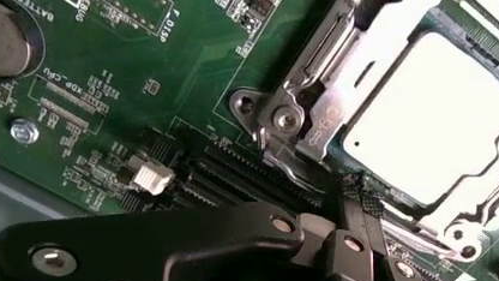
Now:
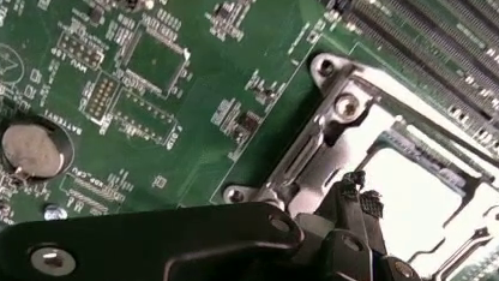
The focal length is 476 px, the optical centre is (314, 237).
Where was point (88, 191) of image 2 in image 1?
[63, 100]
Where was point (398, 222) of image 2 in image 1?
[440, 137]
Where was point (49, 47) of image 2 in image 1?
out of view
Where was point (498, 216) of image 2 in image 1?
out of view
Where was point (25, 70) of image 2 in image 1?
out of view
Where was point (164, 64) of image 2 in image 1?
out of view
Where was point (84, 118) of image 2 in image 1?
out of view
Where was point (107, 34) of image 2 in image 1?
out of view
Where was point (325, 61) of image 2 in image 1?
out of view
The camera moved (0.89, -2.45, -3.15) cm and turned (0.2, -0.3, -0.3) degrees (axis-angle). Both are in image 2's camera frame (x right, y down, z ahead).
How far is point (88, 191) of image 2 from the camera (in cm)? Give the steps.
Same point in image 1: (63, 100)
Lens distortion: small
Without the rotation = (63, 100) rotated by (-0.2, 0.3, 0.3) degrees = (67, 101)
Parallax in y = 101 - 191 = -90 px
Pixels from centre = 101 - 237 = -136 px
Depth = (focal length · move down - pixels from centre · move ahead) / parallax = (476 · (-2.45) - (-136) · (-3.15)) / (-90) = (-1166.2 - 428.4) / (-90) = -1594.6 / (-90) = 17.7 cm
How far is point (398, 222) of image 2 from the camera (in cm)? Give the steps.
Same point in image 1: (440, 137)
Lens distortion: small
Without the rotation = (440, 137) rotated by (-0.2, 0.3, 0.3) degrees = (443, 139)
Parallax in y = 139 - 222 = -83 px
Pixels from centre = 139 - 237 = -98 px
Depth = (focal length · move down - pixels from centre · move ahead) / parallax = (476 · (-2.45) - (-98) · (-3.15)) / (-83) = (-1166.2 - 308.7) / (-83) = -1474.9 / (-83) = 17.8 cm
